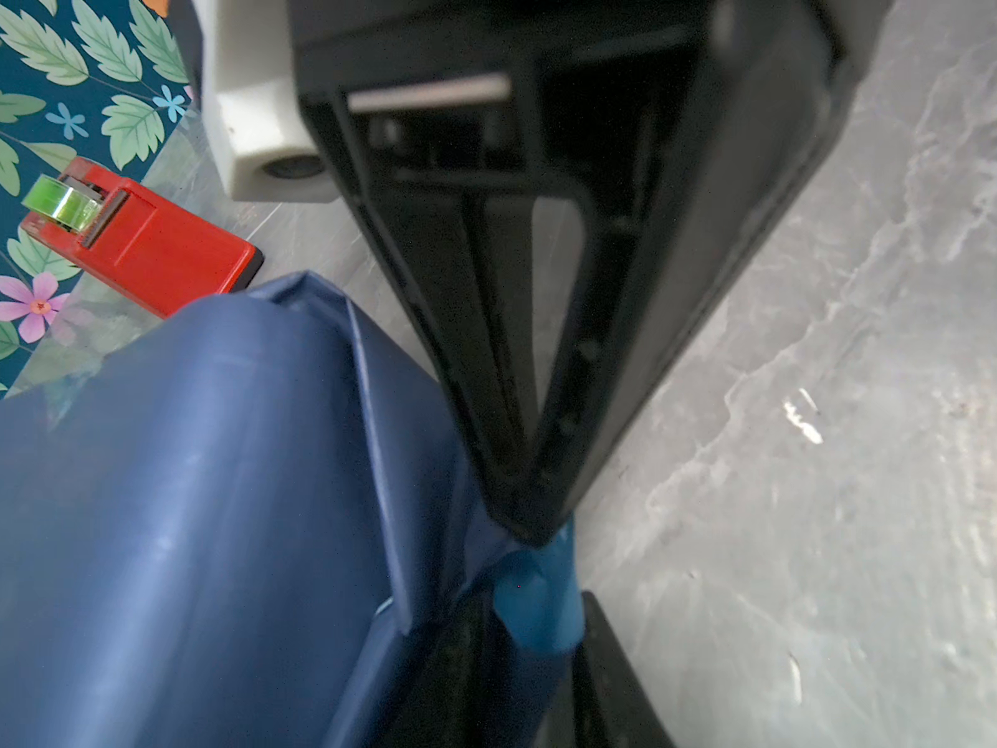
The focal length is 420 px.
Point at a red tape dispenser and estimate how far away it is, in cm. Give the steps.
Location: (141, 247)
Endpoints: (113, 289), (162, 198)
Size in the image = √((162 - 113)² + (289 - 198)²) = 103 px
Real size ≈ 5.0 cm
Distance from the camera = focal length × real size / size in the image = 420 × 5.0 / 103 = 20.4 cm
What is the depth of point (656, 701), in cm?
9.7
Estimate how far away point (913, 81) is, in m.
0.130
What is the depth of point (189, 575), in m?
0.068
